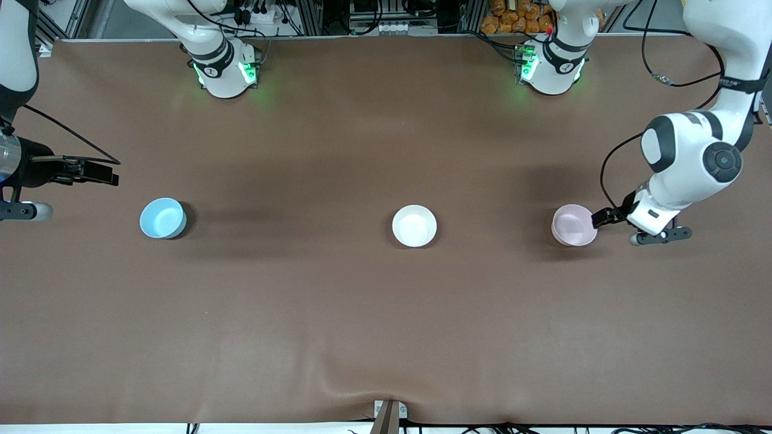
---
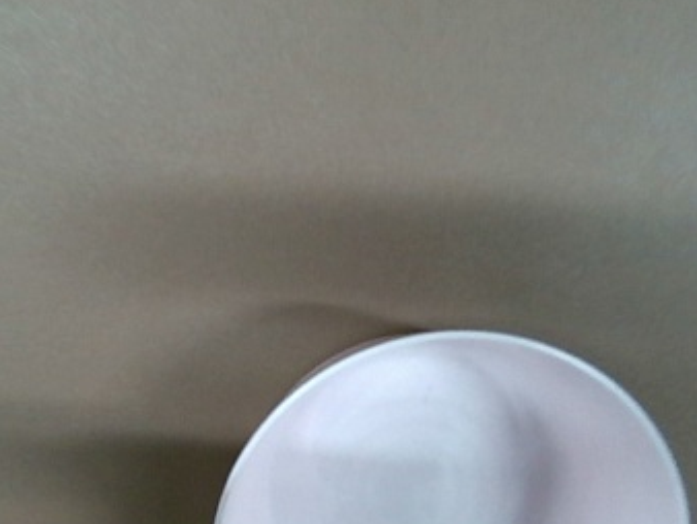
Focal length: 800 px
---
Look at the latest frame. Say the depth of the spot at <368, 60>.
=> 22.6 cm
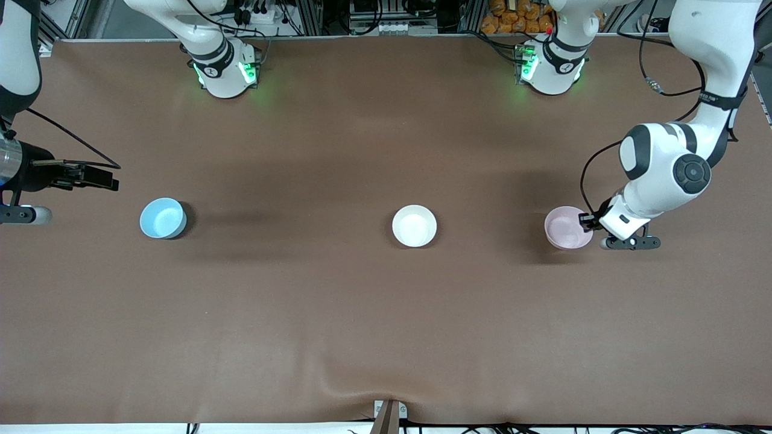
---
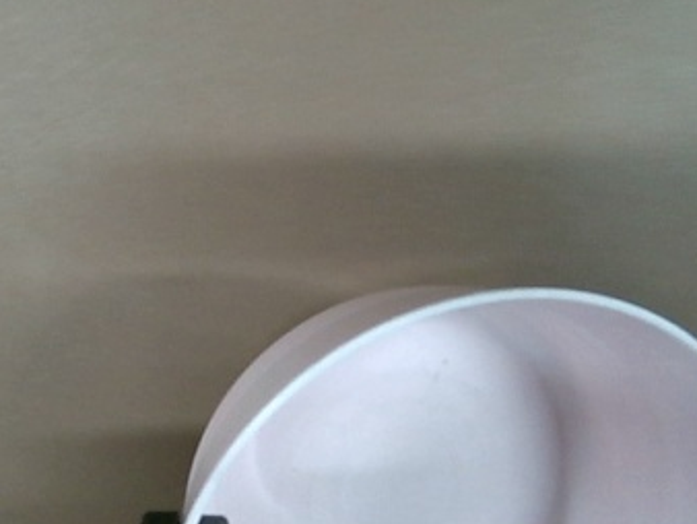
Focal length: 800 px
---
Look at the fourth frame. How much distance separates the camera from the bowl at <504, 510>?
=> 19.1 cm
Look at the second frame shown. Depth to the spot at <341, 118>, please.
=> 22.7 cm
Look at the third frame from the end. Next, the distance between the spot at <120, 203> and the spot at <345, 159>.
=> 6.5 cm
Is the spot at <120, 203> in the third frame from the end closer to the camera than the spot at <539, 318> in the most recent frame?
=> no
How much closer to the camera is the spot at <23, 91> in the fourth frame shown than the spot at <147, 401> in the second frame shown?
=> 3.0 cm
